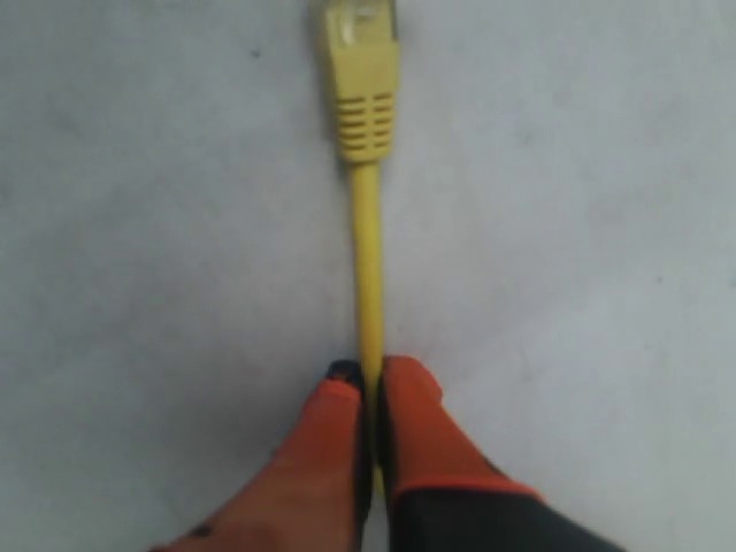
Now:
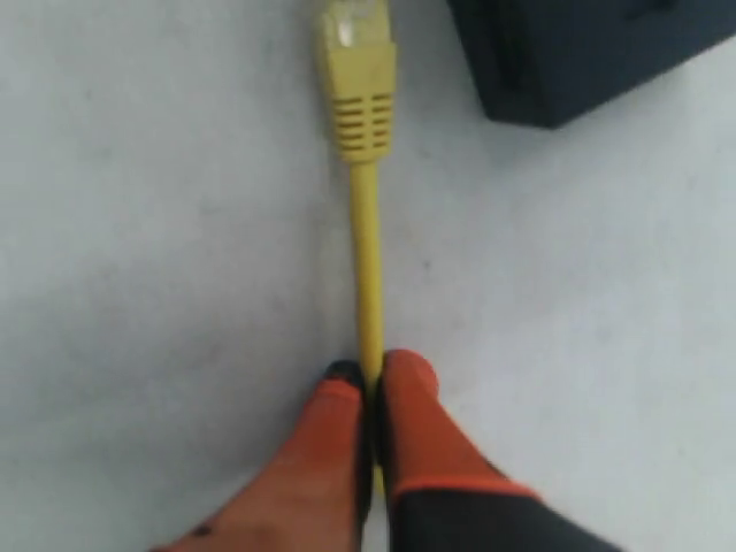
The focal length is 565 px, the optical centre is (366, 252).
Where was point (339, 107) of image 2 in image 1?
moved
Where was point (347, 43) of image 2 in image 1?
moved
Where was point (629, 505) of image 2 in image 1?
[601, 358]
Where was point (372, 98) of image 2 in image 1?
moved
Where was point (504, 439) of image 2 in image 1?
[418, 292]
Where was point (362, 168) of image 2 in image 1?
moved
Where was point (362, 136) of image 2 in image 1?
moved
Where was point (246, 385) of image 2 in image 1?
[61, 254]
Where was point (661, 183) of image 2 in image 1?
out of view
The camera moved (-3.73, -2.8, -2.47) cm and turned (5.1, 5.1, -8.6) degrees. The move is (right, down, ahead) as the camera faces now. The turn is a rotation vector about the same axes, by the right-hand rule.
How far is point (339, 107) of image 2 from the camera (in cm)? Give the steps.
Match in image 1: it moved, so can't triangulate
Depth ~ 9.4 cm
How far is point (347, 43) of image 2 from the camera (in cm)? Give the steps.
Match in image 1: it moved, so can't triangulate
Depth ~ 9.0 cm
